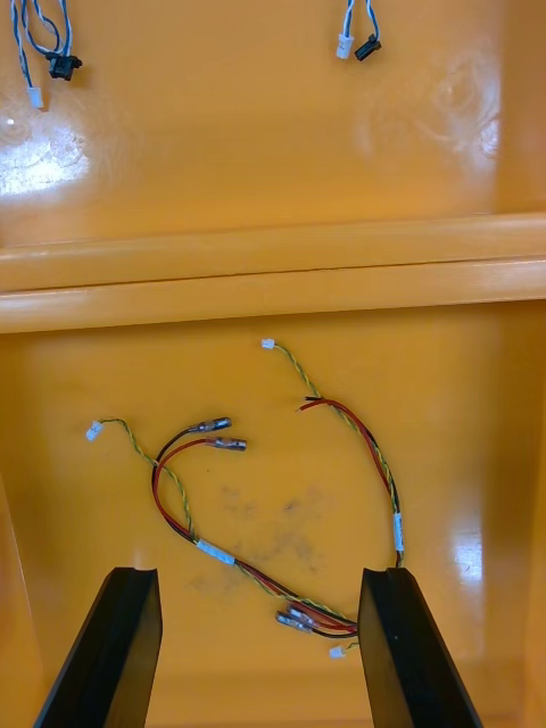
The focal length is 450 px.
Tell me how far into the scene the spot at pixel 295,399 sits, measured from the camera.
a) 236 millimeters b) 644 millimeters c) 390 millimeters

a

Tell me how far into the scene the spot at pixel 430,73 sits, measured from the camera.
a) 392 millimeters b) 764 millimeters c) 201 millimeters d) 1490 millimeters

c

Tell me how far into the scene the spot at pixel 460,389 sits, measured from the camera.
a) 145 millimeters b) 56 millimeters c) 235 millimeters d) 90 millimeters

c

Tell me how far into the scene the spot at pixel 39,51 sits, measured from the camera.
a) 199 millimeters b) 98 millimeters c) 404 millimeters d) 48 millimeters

a

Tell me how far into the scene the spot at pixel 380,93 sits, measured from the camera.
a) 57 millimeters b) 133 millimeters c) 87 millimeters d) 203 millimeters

d

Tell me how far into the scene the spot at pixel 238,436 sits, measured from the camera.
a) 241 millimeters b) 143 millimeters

a

